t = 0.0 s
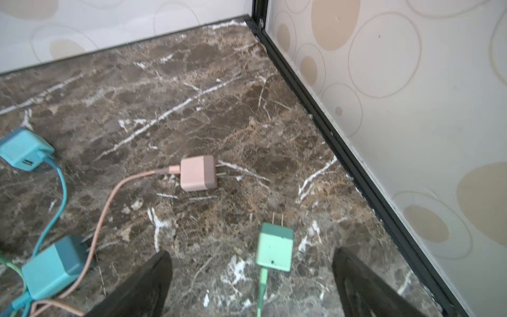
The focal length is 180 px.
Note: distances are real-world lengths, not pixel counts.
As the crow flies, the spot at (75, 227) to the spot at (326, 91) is 456 mm.
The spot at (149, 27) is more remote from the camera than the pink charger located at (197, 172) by 150 mm.
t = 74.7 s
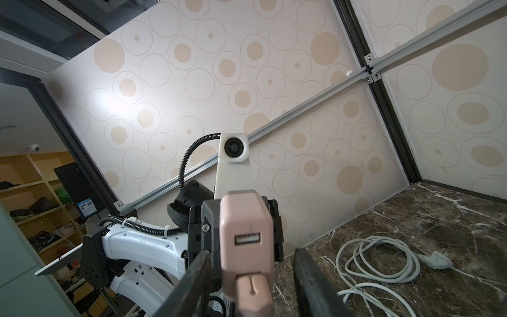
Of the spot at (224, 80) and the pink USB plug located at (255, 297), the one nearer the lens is the pink USB plug located at (255, 297).
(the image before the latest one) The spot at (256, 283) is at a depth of 220 mm.
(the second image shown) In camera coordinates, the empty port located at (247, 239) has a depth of 87 mm.
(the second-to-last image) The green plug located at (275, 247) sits 213 mm from the camera.
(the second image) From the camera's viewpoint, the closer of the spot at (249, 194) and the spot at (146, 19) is the spot at (249, 194).
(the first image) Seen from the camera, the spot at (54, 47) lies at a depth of 350 mm.
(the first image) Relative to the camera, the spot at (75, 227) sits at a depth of 231 mm.
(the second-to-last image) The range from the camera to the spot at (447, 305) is 240 mm.
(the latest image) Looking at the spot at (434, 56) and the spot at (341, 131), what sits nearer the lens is the spot at (434, 56).
